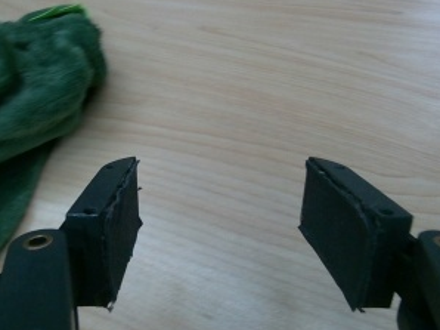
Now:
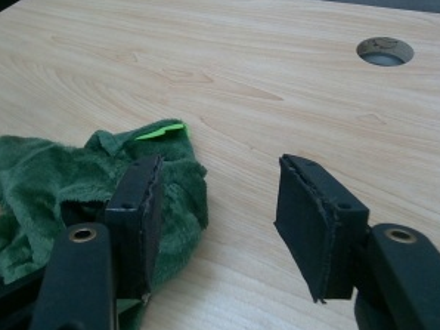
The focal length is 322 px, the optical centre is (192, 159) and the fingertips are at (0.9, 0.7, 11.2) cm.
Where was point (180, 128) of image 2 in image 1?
[77, 10]
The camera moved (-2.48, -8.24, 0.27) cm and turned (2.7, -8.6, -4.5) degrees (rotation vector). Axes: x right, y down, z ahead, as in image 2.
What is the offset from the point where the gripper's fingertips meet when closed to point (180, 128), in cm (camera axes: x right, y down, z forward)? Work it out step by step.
In image 1: (77, 10)
Lens distortion: small
Corrected for the turn = (77, 10) rotated by (-2.7, 8.6, 4.5) degrees = (141, 27)
Parallax in y = 27 - 128 = -101 px
Pixels from centre = 27 - 159 = -132 px
Depth = (focal length × move down - pixels from centre × move ahead) / parallax = (322 × (-8.24) - (-132) × 0.27) / (-101) = (-2653.28 - (-35.64)) / (-101) = -2617.64 / (-101) = 25.9 cm
Right of the camera = (x - centre x) × depth / focal length = (180 - 192) × 25.9 / 322 = -1.0 cm
Down from the camera = (y - centre y) × depth / focal length = (128 - 159) × 25.9 / 322 = -2.5 cm
From the fingertips = (right, down, depth) - fingertips = (-1.0, -2.5, 25.9) - (0.9, 0.7, 11.2) = (-1.9, -3.2, 14.7) cm
Is that point where the fingertips would close? no
